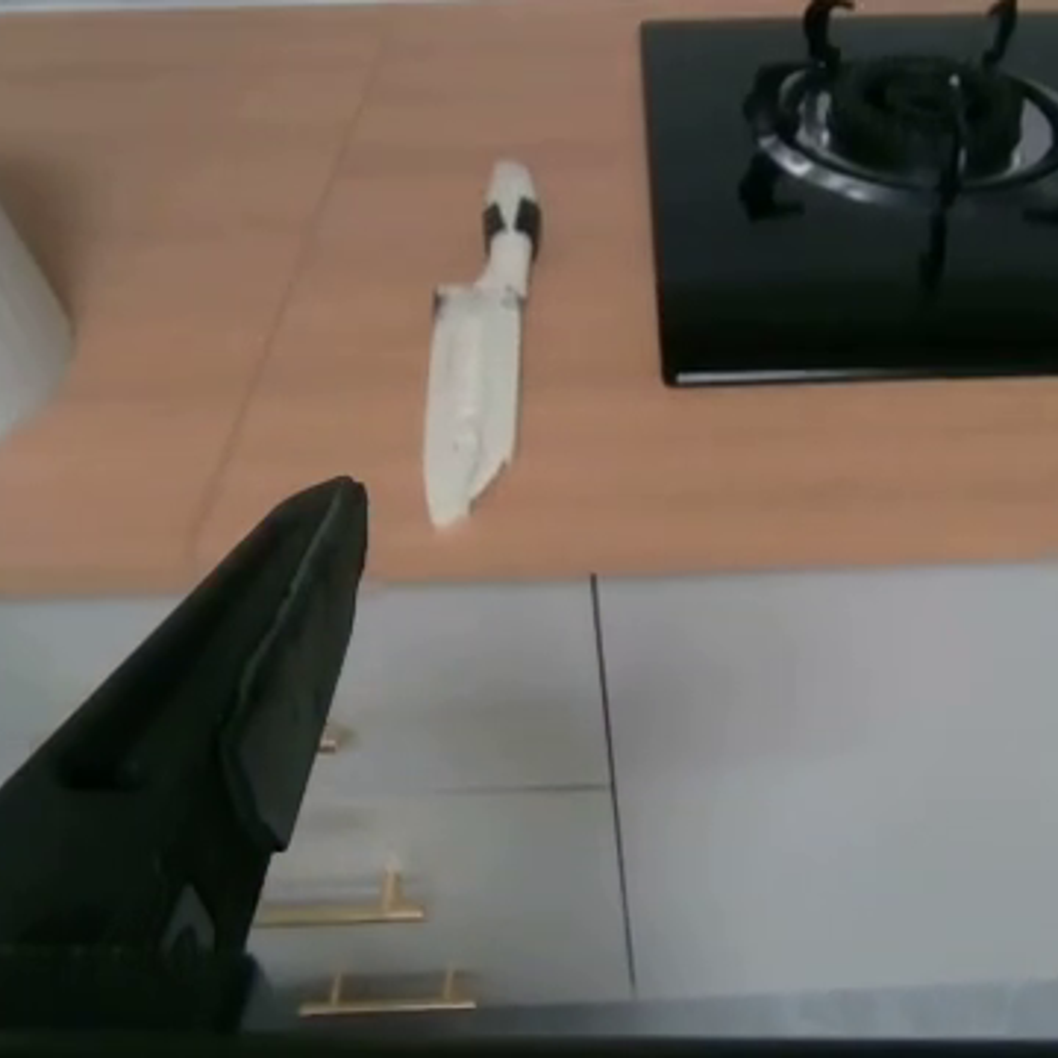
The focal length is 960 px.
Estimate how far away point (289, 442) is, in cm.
45.1
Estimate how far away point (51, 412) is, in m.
0.462
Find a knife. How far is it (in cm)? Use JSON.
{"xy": [471, 415], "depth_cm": 44.1}
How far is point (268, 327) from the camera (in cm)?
50.6
